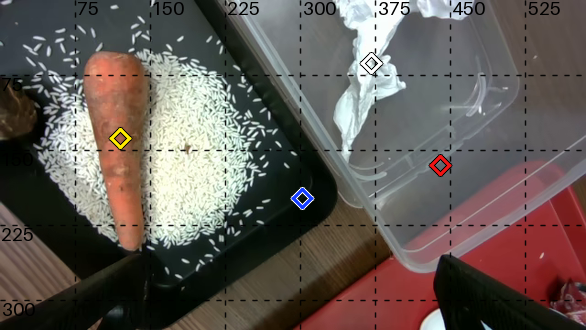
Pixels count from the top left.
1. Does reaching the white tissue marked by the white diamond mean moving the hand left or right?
Right, as far as I can tell.
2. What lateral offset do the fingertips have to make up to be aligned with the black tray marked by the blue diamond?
It comes to 0.3 in to the right.
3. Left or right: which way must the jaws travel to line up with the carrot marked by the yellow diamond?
Confirmed: left.
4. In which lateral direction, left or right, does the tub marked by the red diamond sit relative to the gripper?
Right, no doubt.
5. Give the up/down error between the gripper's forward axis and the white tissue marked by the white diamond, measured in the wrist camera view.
Should be 1.8 in up.
